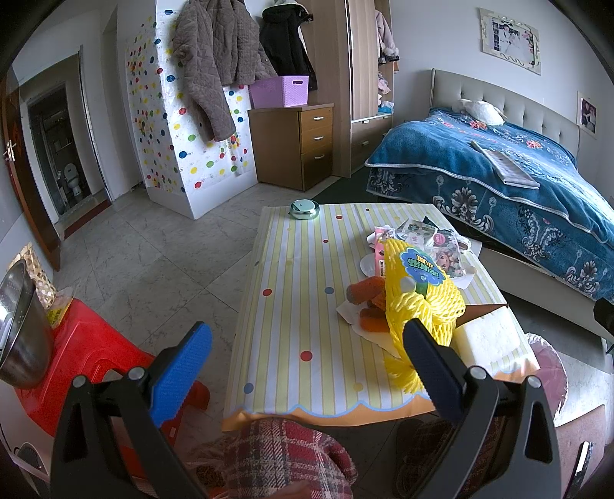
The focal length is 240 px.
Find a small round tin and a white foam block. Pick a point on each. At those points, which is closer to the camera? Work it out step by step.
Small round tin: pixel (303, 209), depth ≈ 52.1 cm
White foam block: pixel (487, 338), depth ≈ 22.9 cm
Comparison: 22.9 < 52.1
Closer: white foam block
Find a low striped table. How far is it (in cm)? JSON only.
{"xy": [307, 292], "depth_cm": 36.4}
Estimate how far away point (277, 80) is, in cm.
115.2
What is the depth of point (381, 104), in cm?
206.6
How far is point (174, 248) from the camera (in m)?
1.20
